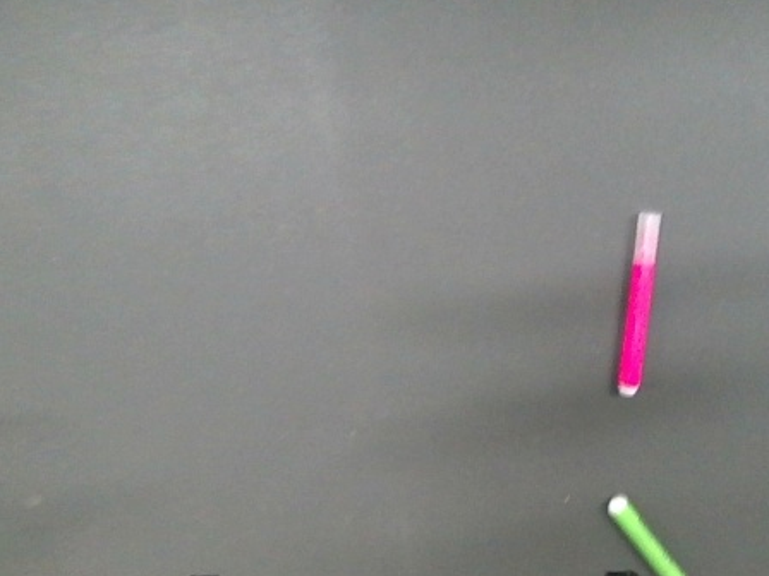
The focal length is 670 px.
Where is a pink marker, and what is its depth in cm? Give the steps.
Position in the image: (642, 287)
Endpoints: (627, 397), (651, 213)
Apparent size = sqrt((651 - 627)**2 + (397 - 213)**2) = 186 px
Real size ~ 13.3 cm
Distance = focal length * real size / apparent size = 670 * 13.3 / 186 = 47.9 cm
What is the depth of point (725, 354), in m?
0.501
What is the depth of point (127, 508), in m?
0.496
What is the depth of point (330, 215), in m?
0.448
